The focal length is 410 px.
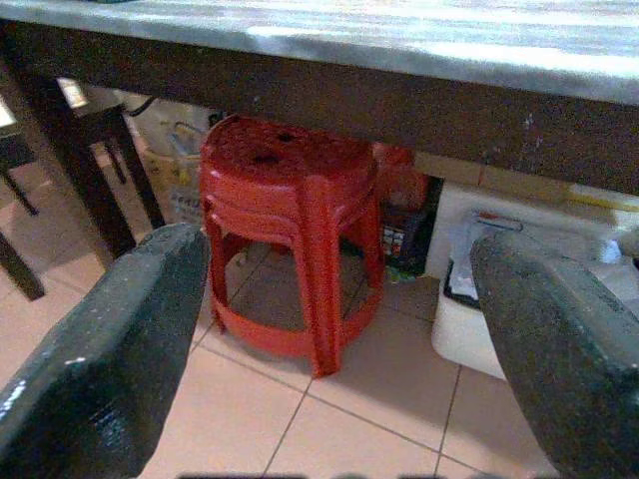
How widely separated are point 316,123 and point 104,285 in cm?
33.5

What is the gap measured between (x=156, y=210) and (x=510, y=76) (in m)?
1.022

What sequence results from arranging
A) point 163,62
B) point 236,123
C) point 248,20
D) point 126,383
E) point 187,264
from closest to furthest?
point 126,383 < point 187,264 < point 248,20 < point 163,62 < point 236,123

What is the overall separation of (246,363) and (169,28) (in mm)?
736

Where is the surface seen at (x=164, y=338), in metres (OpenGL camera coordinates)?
(-0.027, -0.018, -0.071)

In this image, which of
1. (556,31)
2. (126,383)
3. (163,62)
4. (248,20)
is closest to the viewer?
(126,383)

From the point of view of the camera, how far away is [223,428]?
820mm

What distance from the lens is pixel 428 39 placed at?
27.8cm

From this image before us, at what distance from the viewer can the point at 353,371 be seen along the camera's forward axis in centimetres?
89.3

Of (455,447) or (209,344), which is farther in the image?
(209,344)

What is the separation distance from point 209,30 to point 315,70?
0.094m

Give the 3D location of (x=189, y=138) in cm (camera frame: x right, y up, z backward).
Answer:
(-32.5, 24.0, -101.0)

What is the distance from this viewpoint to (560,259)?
0.258 ft

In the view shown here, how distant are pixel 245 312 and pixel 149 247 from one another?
97.3 cm

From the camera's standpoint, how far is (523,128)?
29.9cm

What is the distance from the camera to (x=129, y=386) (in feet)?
0.200

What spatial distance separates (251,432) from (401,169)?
658 millimetres

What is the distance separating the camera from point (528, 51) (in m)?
0.250

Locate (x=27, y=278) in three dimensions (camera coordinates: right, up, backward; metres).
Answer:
(-0.742, -0.113, -1.027)

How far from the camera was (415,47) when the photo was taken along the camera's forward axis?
0.273 m

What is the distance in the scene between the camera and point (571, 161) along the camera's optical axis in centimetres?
30.0

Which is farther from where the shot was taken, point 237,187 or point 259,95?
point 237,187

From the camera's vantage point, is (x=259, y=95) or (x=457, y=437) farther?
(x=457, y=437)
